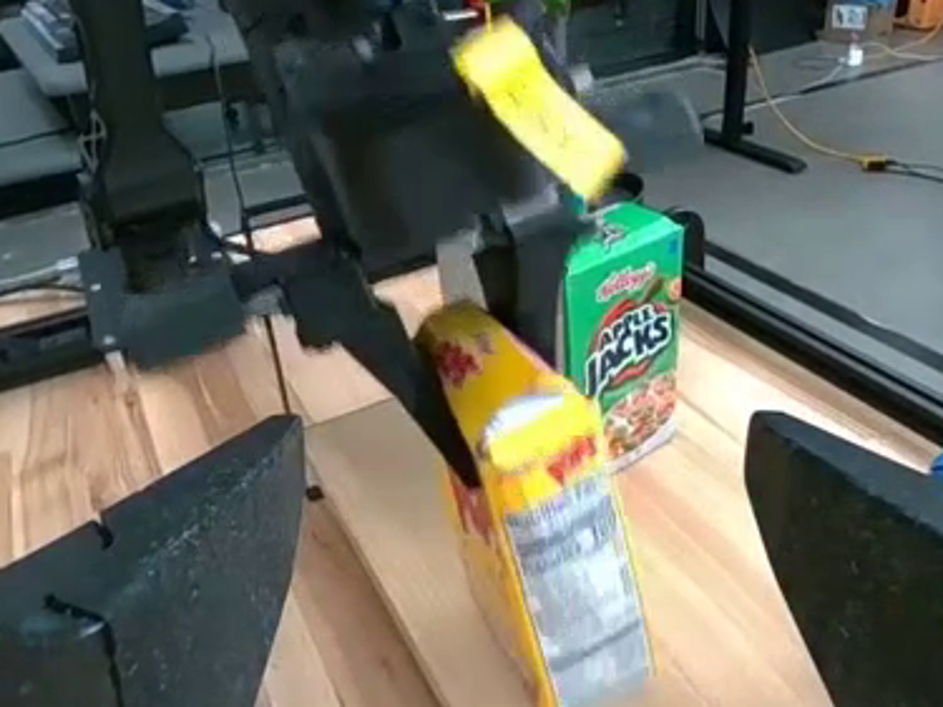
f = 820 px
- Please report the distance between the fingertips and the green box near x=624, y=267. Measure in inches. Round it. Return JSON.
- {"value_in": 10}
